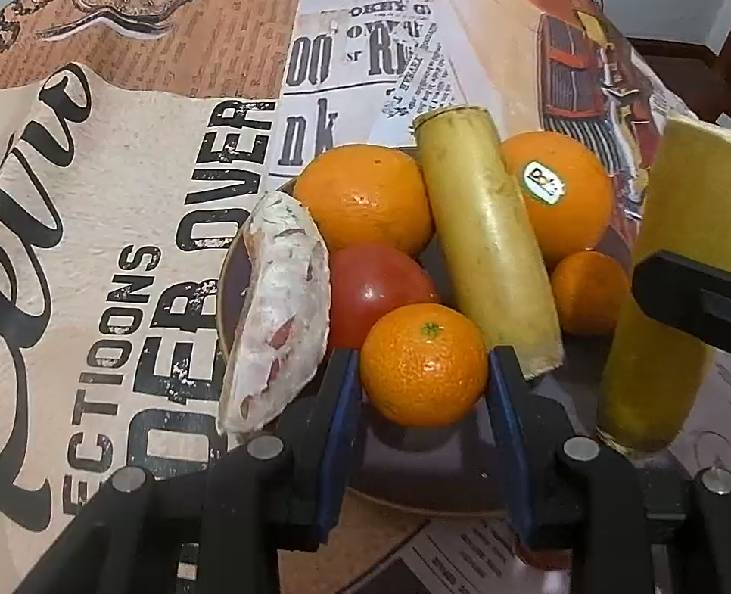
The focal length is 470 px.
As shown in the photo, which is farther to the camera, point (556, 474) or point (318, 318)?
point (318, 318)

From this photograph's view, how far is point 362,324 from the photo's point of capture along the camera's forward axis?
0.15 m

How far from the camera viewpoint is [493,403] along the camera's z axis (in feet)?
0.34

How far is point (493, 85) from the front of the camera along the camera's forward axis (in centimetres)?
28.0

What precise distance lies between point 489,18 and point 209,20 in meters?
0.22

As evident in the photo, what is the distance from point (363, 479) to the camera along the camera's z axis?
141 millimetres

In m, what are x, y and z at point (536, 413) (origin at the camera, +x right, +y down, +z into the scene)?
(0.034, 0.025, 0.090)

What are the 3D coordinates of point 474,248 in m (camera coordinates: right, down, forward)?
(0.038, -0.017, 0.158)

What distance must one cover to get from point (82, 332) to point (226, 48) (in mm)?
227

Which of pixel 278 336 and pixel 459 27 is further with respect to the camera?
pixel 459 27

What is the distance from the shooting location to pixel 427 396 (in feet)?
0.35

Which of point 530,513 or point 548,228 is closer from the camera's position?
point 530,513

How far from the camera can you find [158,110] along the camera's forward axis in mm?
262

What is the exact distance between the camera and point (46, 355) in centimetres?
17.7

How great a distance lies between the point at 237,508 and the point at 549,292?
12.9 centimetres

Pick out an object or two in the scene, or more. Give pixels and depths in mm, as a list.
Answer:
- dark plate (426, 480): 145 mm
- small mandarin (424, 363): 108 mm
- pink-white slice (280, 299): 128 mm
- tomato (381, 290): 151 mm
- yellow cut stalk (486, 238): 157 mm
- printed newspaper-style cloth (123, 178): 236 mm

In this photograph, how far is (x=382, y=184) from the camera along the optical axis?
0.594 ft

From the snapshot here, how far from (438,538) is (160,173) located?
22.8cm
